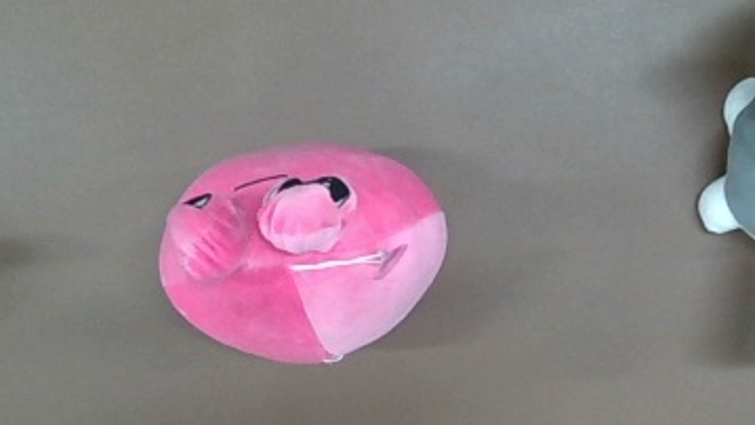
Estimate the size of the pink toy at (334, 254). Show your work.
Physical size ≈ 17.8 cm
Endpoints: (160, 254), (442, 254)
Size in pixels = 442 - 160 = 282 px
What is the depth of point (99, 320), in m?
0.65
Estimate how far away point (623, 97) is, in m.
0.60
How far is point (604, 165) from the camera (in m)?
0.61
